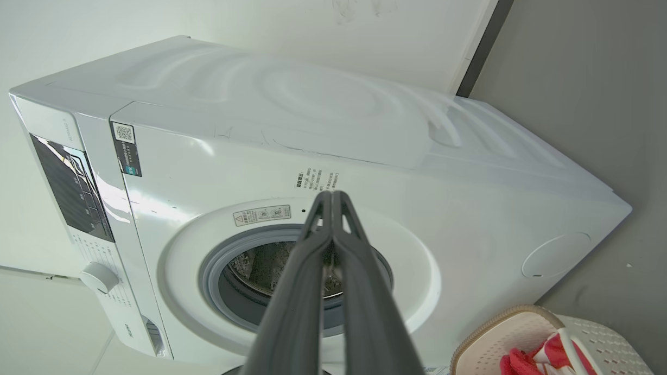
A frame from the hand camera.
### What's the straight distance from pixel (508, 217) over to pixel (478, 321) (cm)?
28.7

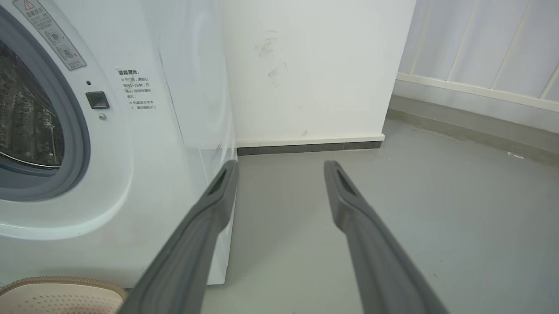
### What's the straight distance from pixel (251, 156) over to pixel (89, 168) (cm)?
71.7

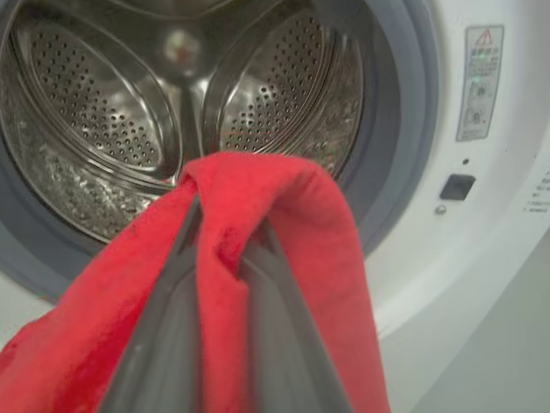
### What's the straight distance from pixel (452, 187) over to pixel (87, 29) (cm)?
55.2

